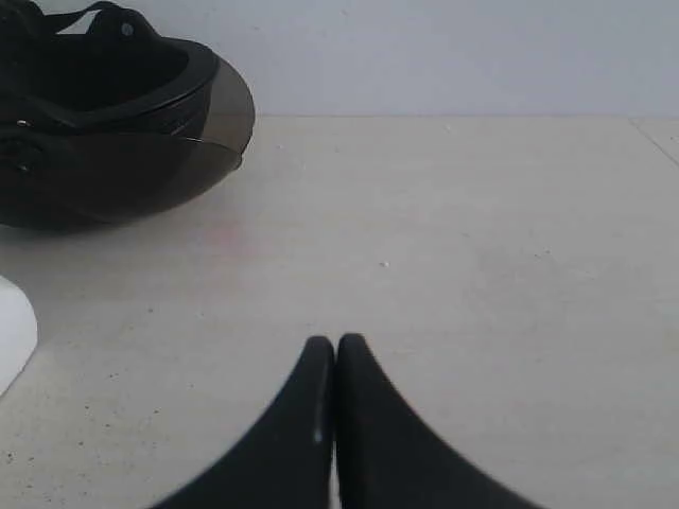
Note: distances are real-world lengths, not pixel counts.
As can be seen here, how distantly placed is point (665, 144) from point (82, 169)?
0.615 metres

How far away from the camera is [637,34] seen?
602mm

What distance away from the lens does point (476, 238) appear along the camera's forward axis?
0.456m

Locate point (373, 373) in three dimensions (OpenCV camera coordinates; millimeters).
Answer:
(7, 26, 97)

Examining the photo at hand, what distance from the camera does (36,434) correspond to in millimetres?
297

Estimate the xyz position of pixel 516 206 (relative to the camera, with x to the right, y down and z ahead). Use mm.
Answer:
(169, -25, 499)

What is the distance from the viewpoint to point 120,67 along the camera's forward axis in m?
0.512

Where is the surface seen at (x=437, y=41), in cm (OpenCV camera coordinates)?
(11.6, -22.3, 61.4)

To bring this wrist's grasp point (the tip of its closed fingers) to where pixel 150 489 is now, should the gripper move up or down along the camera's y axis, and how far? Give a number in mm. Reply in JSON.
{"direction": "down", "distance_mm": 100}

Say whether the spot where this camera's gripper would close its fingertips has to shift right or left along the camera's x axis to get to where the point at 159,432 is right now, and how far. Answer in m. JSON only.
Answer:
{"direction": "left", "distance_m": 0.101}

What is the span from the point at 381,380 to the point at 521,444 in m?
0.240

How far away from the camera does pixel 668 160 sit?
583 mm

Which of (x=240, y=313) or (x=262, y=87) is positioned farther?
(x=262, y=87)

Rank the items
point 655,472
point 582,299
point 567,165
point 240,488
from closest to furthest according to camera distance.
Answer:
point 240,488 < point 655,472 < point 582,299 < point 567,165

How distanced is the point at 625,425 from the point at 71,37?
1.804 feet

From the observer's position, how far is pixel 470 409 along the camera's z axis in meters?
0.313

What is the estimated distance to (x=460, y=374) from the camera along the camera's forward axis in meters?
0.334

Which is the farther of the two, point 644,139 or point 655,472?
point 644,139

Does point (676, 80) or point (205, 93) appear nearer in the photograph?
point (205, 93)

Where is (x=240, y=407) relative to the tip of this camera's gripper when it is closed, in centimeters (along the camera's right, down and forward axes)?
(-5.7, 7.2, 19.1)

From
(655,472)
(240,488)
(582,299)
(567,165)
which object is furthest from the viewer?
(567,165)

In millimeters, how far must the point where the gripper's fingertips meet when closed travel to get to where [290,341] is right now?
240

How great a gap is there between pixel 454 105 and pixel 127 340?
0.481 metres

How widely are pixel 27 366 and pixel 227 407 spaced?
136 millimetres

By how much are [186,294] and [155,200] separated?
0.076m

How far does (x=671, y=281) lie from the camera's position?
1.348 feet

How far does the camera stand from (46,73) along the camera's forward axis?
0.505m
